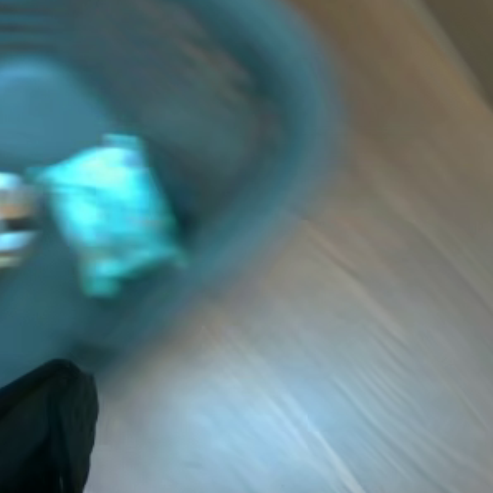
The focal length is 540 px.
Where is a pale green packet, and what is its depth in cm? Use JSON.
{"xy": [114, 219], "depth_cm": 42.2}
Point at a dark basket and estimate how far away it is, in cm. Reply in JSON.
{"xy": [12, 27], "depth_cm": 42.0}
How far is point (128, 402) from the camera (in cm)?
44.5
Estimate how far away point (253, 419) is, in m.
0.467
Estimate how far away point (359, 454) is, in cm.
48.2
